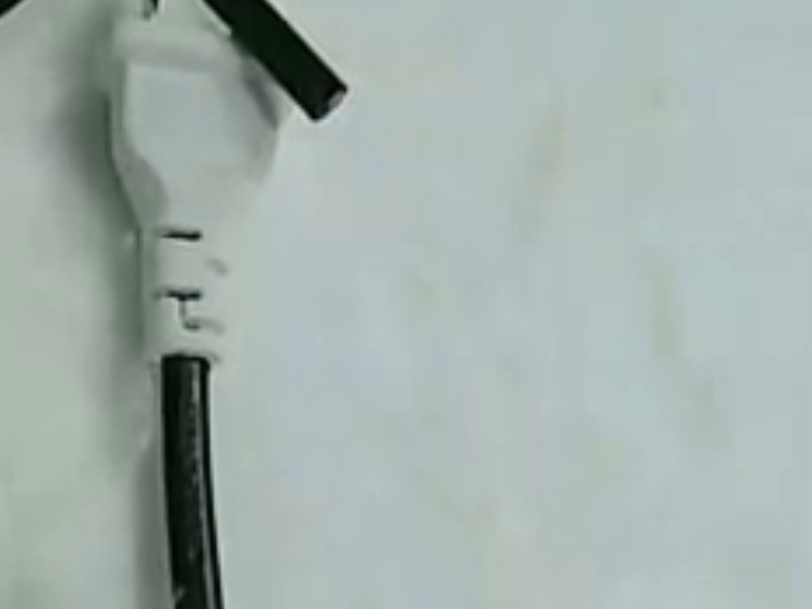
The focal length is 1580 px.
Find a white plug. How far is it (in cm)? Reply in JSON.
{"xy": [197, 113], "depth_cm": 18.0}
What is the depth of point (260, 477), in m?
0.178
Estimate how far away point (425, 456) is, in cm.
18.4
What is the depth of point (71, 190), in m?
0.184
